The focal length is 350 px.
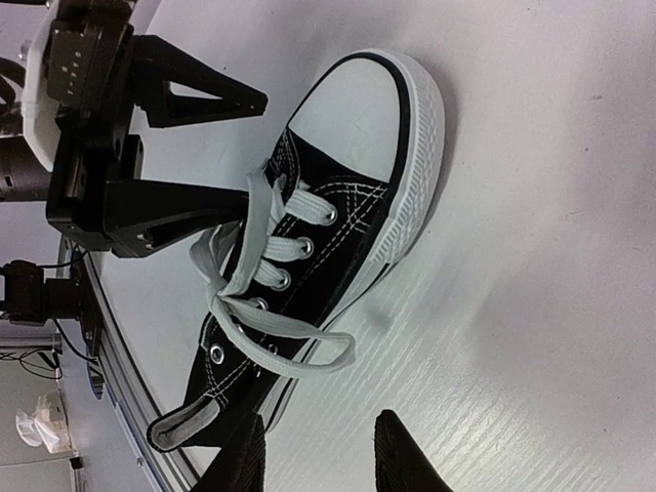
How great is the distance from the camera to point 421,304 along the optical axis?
0.506 ft

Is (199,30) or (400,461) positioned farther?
(199,30)

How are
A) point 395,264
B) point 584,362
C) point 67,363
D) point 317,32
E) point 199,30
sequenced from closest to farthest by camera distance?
point 584,362, point 395,264, point 317,32, point 199,30, point 67,363

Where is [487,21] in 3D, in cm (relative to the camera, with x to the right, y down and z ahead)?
(8.3, -11.2, 13.7)

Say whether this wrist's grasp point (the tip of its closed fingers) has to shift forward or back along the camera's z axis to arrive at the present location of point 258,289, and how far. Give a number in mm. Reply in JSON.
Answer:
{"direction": "forward", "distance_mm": 52}

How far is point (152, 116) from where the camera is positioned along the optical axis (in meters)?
0.187

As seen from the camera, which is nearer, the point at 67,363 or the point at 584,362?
the point at 584,362

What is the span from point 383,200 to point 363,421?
0.114 m

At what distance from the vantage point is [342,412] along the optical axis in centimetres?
17.6

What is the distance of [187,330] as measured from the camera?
0.915 ft

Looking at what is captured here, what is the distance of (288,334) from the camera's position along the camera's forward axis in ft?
0.461

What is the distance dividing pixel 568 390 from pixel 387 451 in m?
0.090

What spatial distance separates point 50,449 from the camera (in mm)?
610

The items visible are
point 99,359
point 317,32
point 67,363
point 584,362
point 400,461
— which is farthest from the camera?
point 67,363

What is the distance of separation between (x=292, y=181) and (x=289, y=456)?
0.169m

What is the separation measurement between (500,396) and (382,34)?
0.196 meters

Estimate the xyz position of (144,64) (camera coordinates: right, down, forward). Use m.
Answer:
(-0.089, -0.092, 0.147)

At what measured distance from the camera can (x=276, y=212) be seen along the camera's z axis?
0.481 feet

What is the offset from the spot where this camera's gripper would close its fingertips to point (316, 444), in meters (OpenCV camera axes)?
(-0.005, 0.065, 0.092)

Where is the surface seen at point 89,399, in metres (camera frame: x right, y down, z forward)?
(-0.393, 0.260, 0.476)

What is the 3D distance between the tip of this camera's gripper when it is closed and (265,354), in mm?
47

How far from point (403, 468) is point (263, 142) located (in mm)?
212

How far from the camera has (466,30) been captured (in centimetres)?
14.4

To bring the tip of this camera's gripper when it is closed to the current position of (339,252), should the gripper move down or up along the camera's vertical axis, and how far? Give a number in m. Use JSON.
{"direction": "up", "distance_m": 0.049}

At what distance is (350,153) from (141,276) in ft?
1.000

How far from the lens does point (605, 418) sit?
0.096 m

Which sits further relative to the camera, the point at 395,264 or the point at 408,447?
the point at 395,264
